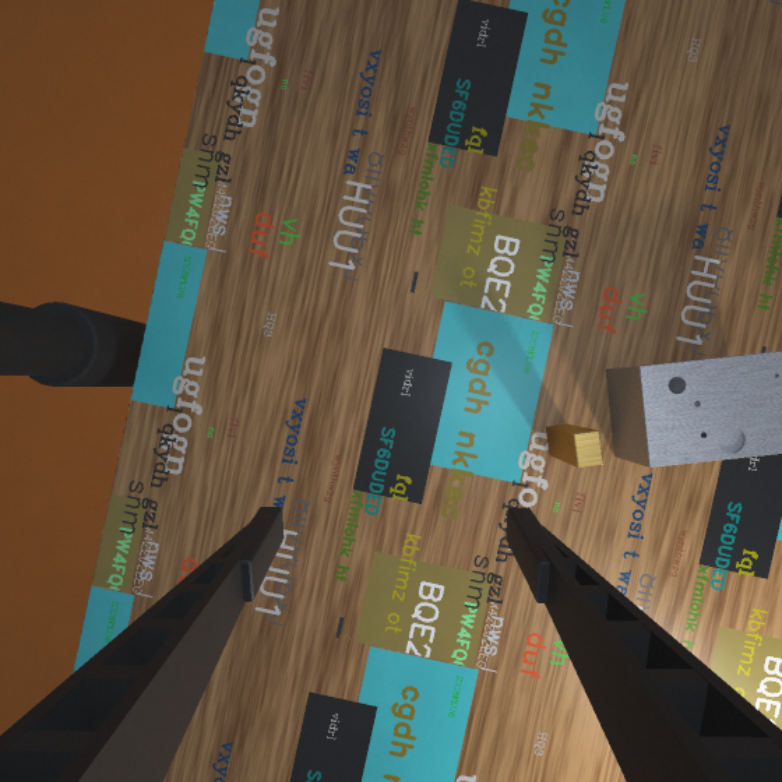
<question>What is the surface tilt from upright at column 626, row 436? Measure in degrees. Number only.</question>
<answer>0</answer>
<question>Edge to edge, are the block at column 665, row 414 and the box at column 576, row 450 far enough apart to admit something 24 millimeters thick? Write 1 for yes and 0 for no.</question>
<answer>1</answer>
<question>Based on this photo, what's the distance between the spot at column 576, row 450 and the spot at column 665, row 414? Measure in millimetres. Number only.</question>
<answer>94</answer>
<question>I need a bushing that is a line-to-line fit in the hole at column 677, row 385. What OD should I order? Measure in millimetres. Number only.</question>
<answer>17</answer>
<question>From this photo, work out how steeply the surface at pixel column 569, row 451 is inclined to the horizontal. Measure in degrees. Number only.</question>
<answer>89</answer>
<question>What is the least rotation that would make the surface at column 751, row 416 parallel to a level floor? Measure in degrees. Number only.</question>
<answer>0</answer>
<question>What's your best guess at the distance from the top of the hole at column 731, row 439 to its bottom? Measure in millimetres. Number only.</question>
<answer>3</answer>
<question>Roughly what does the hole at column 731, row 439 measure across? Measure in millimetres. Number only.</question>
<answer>26</answer>
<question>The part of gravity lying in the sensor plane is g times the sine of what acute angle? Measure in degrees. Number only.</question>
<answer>1</answer>
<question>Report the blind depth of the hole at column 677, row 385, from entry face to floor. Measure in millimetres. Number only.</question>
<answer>16</answer>
